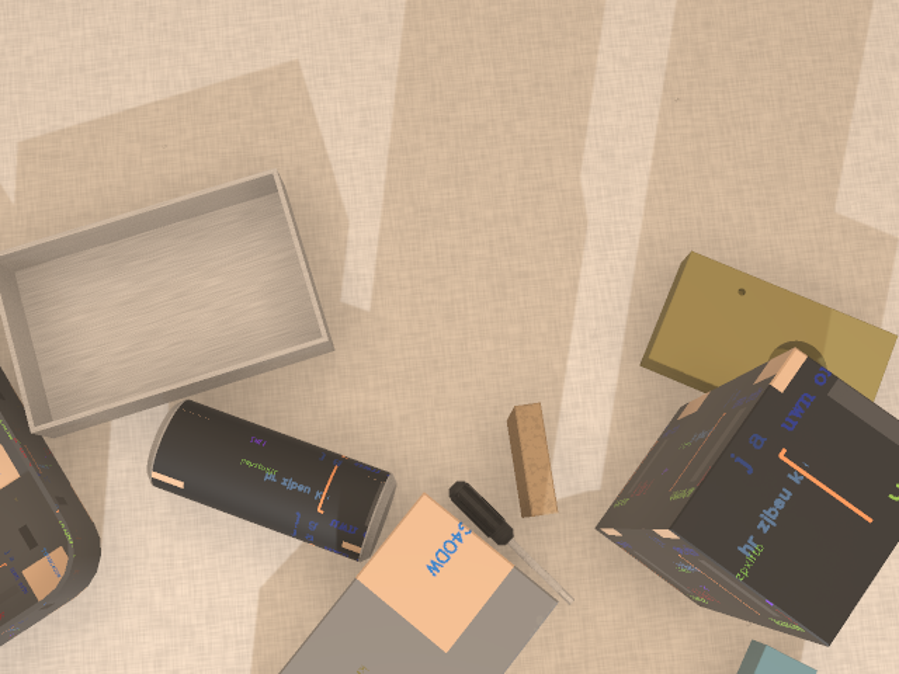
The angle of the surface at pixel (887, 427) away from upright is 90 degrees.
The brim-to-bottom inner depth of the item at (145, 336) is 34mm.
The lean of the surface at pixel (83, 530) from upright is 0 degrees.
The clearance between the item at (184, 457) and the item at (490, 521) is 32mm.
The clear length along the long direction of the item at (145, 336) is 170mm.
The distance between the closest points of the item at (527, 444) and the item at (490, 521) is 8mm.
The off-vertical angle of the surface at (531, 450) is 90 degrees.
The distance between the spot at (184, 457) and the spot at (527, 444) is 189mm.
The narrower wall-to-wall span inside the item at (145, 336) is 103mm.
